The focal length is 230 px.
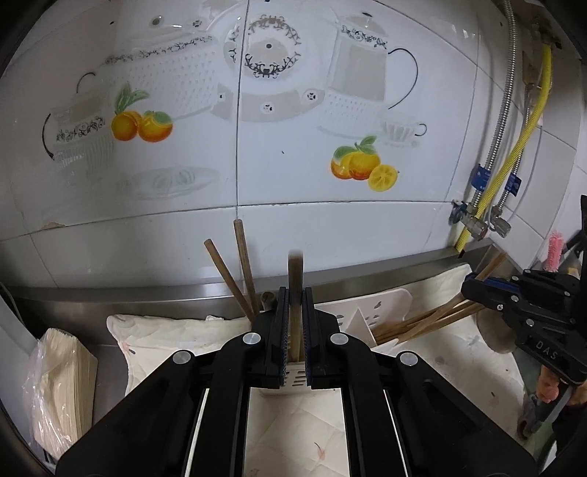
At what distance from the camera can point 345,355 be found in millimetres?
71

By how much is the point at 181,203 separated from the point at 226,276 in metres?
0.095

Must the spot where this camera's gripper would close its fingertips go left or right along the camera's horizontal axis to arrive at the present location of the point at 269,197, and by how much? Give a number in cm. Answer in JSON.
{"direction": "left", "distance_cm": 2.8}

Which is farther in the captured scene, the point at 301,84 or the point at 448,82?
the point at 448,82

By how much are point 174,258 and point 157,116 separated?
166mm

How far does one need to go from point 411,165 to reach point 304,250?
7.32 inches

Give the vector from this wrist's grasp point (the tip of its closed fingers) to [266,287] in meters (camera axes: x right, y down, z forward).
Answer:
(-0.039, 0.031, 0.164)

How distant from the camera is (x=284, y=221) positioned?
26.2 cm

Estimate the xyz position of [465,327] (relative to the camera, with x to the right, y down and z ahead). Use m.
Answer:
(0.376, 0.199, 0.365)

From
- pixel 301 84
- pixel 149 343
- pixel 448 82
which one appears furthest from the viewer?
pixel 149 343

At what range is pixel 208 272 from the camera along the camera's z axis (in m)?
0.274

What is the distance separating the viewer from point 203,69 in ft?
0.469

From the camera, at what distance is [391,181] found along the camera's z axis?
27.1 cm

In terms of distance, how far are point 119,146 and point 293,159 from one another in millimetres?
180

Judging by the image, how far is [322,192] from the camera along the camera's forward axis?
253mm

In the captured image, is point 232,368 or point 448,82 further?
point 448,82

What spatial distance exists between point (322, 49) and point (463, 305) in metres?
0.300

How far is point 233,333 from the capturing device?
27.5 centimetres

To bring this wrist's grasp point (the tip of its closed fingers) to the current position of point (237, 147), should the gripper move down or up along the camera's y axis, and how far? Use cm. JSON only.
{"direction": "up", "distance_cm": 12.0}

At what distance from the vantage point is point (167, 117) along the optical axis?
0.158 metres

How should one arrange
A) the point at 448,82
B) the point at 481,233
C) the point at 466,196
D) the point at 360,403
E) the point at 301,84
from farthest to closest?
the point at 466,196 → the point at 481,233 → the point at 448,82 → the point at 301,84 → the point at 360,403

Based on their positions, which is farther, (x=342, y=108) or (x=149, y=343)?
(x=149, y=343)

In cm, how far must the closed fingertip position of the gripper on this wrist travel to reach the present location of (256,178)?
13.7

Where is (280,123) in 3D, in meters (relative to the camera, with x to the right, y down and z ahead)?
(-0.014, -0.107, 0.194)

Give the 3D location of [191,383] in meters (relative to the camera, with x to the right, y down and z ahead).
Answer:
(-0.035, 0.049, 0.059)

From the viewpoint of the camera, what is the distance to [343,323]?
27.0 centimetres

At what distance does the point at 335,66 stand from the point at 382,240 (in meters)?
0.253
